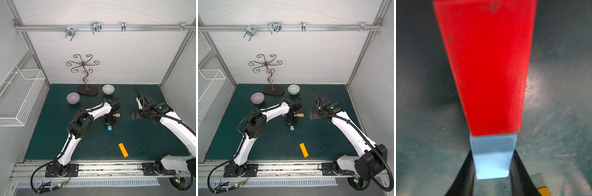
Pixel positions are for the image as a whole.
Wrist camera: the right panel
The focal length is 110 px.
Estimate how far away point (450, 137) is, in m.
0.079
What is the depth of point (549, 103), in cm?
6.7
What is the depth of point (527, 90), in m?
0.061
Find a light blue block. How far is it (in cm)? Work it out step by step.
Position in the image: (491, 163)
Opposite edges: (472, 156), (512, 156)
Apparent size = 512 - 472 = 40 px
Physical size ≈ 2.9 cm
Distance = focal length * physical size / apparent size = 110 * 2.9 / 40 = 8.0 cm
